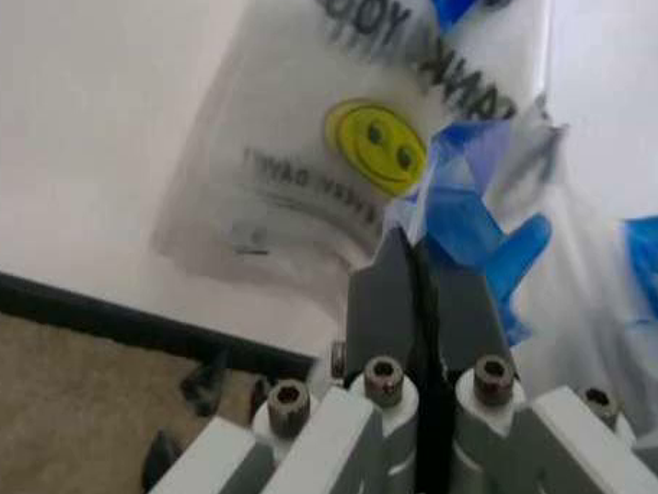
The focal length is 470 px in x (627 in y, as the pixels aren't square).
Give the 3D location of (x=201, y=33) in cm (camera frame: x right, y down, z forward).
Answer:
(-10.8, -13.6, 41.0)

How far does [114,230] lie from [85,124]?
0.10 m

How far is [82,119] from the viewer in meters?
0.44

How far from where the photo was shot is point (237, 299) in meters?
0.61

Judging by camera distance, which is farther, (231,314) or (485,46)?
(231,314)

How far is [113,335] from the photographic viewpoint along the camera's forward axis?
61.8 cm

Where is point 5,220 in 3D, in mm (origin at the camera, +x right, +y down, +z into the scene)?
(-327, -20, 499)

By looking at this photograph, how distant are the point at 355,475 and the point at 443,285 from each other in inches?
2.02

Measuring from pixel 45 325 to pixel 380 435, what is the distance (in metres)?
0.62

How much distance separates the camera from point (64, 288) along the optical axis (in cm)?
56.6

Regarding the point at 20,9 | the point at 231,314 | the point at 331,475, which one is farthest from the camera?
the point at 231,314

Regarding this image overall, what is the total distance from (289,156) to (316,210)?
6.6 centimetres

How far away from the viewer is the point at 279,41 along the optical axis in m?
0.36

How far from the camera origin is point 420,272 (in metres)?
0.12

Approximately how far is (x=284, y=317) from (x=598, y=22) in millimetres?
454

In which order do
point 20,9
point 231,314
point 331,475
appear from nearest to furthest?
point 331,475, point 20,9, point 231,314

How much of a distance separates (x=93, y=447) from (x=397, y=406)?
56.6cm

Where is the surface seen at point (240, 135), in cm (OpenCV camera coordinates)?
(-7.5, -7.2, 41.1)

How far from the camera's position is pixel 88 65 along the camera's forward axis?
41.6 centimetres

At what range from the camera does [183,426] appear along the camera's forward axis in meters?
0.62

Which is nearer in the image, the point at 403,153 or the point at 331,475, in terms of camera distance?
the point at 331,475

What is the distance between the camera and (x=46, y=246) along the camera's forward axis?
52.6cm
